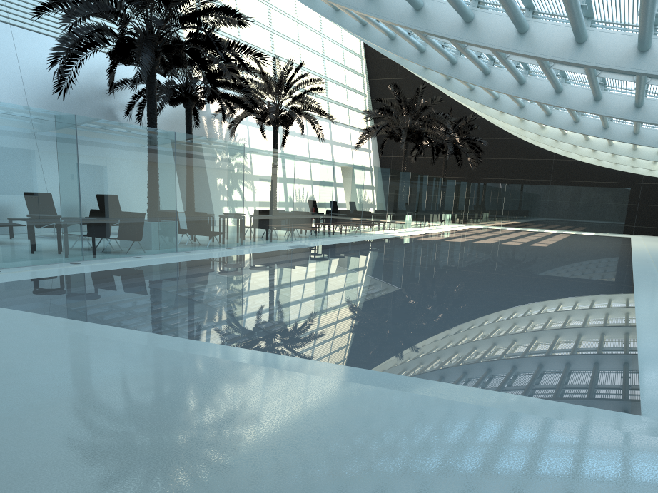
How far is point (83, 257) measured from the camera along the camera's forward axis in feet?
39.9

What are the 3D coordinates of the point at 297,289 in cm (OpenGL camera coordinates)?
(-50, -69, -1014)

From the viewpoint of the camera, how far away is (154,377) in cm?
479

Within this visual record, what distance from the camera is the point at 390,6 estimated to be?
484 inches

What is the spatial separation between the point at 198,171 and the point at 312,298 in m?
7.15

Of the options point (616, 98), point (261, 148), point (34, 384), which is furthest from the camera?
point (261, 148)

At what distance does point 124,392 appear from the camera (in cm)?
437

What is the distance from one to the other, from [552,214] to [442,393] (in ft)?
121

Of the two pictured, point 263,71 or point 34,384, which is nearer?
point 34,384

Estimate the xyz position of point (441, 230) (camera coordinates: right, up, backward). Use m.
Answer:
(5.76, 0.75, -32.74)

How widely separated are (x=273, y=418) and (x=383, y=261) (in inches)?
455

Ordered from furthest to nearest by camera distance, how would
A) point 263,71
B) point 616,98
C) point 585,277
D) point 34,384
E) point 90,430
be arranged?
point 263,71, point 616,98, point 585,277, point 34,384, point 90,430

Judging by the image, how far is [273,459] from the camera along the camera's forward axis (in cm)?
333

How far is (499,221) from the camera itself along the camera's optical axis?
40.6 meters

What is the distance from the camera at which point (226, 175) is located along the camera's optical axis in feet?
53.8

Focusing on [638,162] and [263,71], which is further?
[638,162]

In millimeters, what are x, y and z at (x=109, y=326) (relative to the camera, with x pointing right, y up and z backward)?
(-2395, -860, -6723)

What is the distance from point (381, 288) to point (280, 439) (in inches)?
282

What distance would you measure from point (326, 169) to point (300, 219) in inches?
94.3

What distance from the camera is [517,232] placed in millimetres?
35628

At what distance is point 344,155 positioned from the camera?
3969cm

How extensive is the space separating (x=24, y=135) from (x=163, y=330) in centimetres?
607
